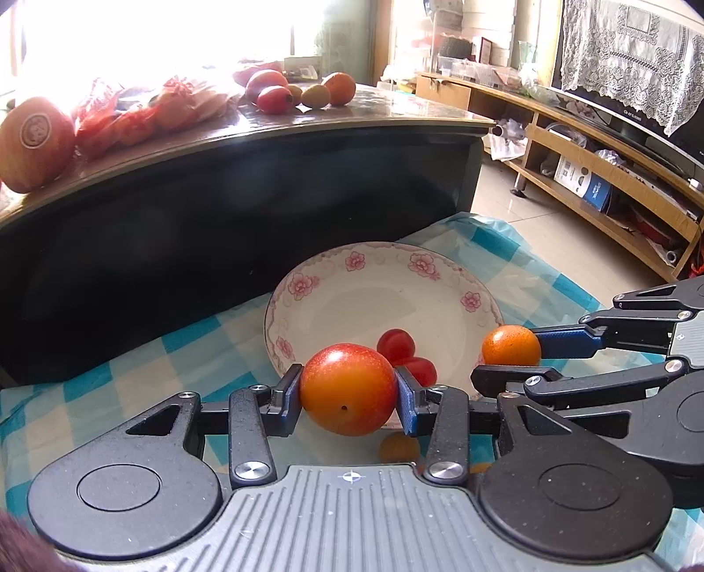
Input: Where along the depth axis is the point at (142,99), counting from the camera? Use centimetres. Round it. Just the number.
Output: 20
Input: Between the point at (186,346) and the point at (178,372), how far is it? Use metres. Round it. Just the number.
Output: 0.03
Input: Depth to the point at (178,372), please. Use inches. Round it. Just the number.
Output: 9
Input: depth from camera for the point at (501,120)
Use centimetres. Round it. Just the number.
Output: 124
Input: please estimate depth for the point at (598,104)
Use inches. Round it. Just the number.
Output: 32
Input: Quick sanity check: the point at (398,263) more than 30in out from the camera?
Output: nope
